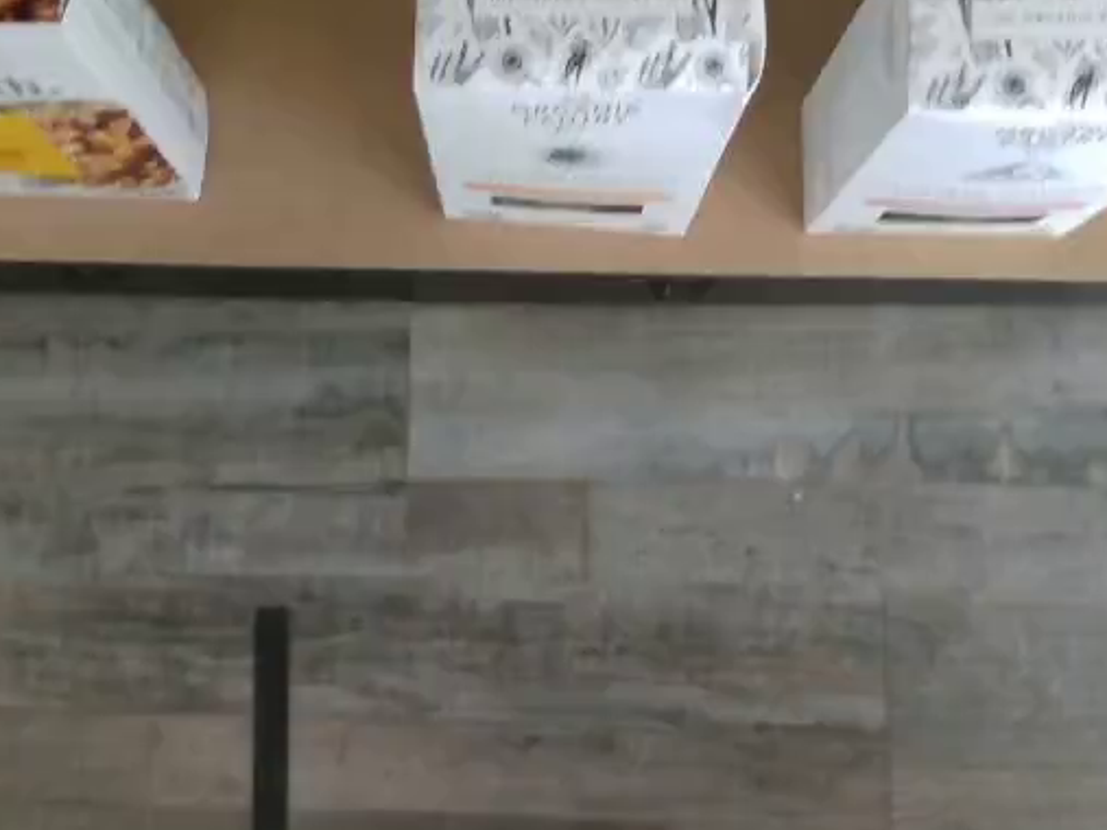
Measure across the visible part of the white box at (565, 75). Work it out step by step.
Actual size ≈ 12.1 cm
Endpoints: (415, 69), (757, 84)
Size in the image = √((757 - 415)² + (84 - 69)²) = 342 px
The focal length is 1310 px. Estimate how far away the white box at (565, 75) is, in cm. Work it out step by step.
Distance from the camera = focal length × actual size / size in the image = 1310 × 12.1 / 342 = 46.3 cm
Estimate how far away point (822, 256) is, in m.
0.639
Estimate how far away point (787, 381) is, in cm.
70.1
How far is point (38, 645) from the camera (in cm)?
70.8
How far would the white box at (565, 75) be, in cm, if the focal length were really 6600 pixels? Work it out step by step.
Distance from the camera = focal length × actual size / size in the image = 6600 × 12.1 / 342 = 233.5 cm
